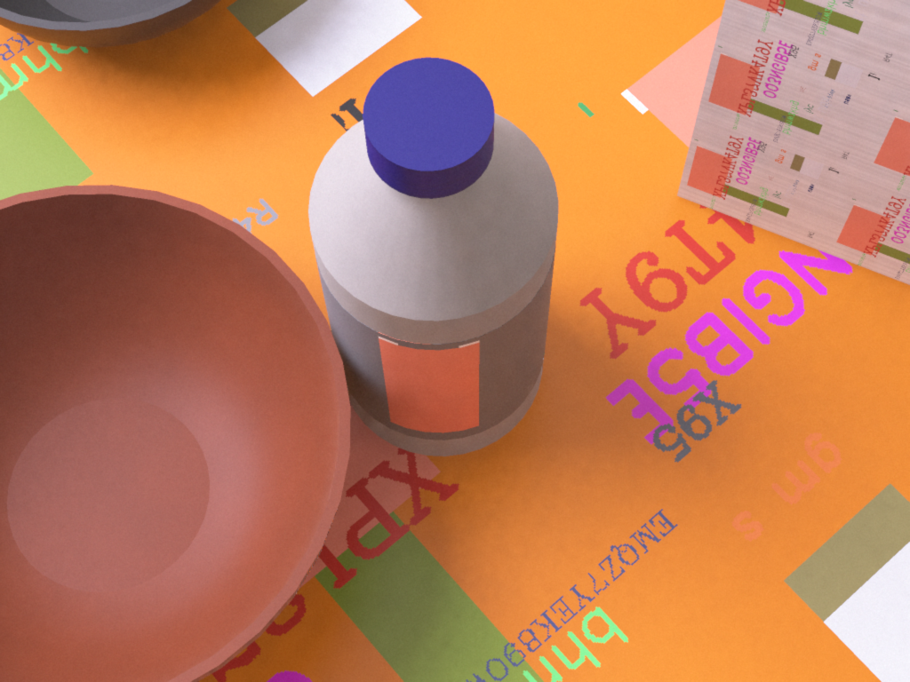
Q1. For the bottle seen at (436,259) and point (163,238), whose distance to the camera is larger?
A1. Point (163,238)

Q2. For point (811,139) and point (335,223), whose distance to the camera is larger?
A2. Point (811,139)

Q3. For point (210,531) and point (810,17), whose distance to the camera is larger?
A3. Point (210,531)

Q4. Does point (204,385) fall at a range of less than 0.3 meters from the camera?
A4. No

